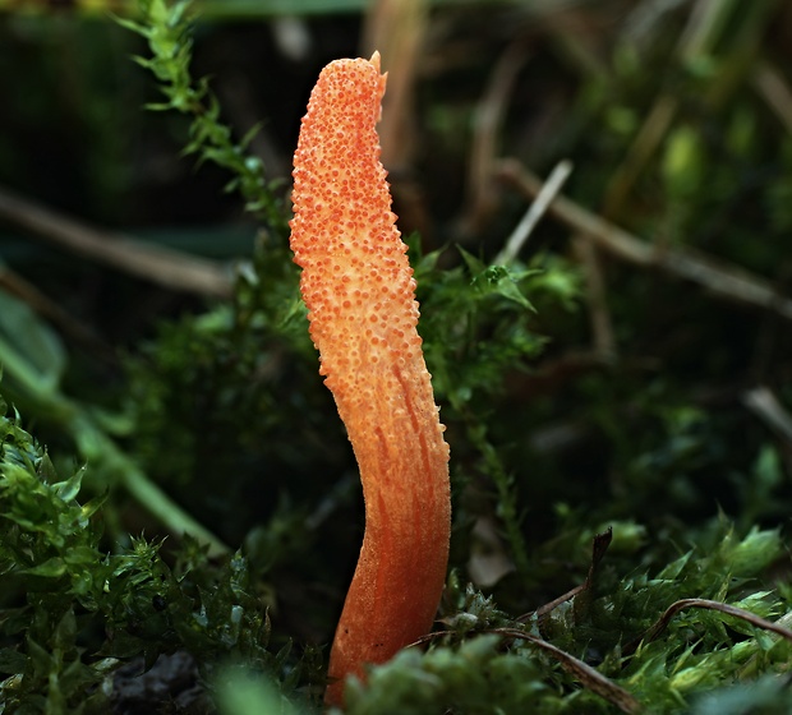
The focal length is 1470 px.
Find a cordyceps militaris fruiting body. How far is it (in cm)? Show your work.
Pixel: (373, 365)
Opposite edges: (337, 64), (399, 646)
Span in the image = √((399 - 337)² + (646 - 64)²) = 585 px
True span ≈ 3.3 cm
Depth = focal length × true span / span in the image = 1470 × 3.3 / 585 = 8.3 cm
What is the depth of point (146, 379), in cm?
11.6
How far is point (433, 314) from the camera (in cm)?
9.7
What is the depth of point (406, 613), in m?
0.09
